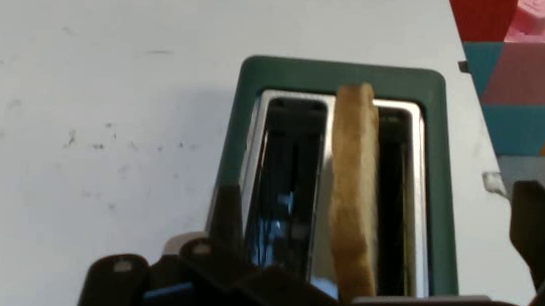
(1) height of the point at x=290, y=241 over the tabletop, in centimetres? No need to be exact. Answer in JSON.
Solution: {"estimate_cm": 8}
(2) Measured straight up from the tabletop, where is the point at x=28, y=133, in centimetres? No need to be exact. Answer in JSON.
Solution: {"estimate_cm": 0}
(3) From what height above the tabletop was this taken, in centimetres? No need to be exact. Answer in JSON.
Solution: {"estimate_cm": 45}
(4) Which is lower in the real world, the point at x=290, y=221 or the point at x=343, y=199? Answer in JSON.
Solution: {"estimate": "point at x=290, y=221"}
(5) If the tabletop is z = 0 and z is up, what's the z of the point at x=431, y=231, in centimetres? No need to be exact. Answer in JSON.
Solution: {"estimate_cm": 16}
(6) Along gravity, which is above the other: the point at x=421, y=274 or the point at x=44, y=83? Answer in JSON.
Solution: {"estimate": "point at x=421, y=274"}
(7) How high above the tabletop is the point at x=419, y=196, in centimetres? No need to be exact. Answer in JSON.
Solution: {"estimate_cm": 16}
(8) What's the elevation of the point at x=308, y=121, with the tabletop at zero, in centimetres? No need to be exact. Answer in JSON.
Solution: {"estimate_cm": 15}
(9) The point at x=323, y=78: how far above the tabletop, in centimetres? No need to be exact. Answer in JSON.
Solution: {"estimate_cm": 17}
